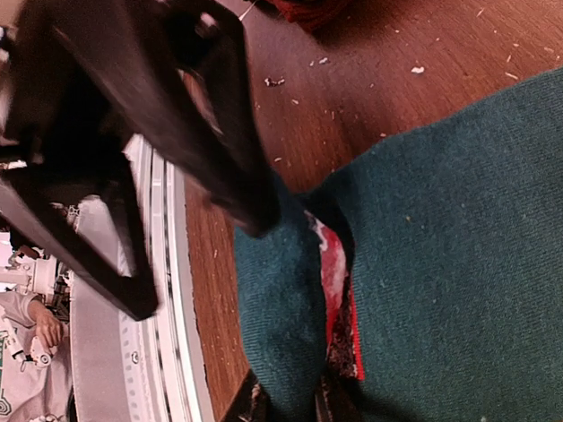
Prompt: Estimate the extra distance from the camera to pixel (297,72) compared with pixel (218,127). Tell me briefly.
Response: Close to 0.050 metres.

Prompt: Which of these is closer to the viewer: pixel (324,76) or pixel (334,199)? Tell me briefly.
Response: Pixel (334,199) is nearer the lens.

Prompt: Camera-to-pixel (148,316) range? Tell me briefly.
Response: It's roughly 0.091 metres from the lens.

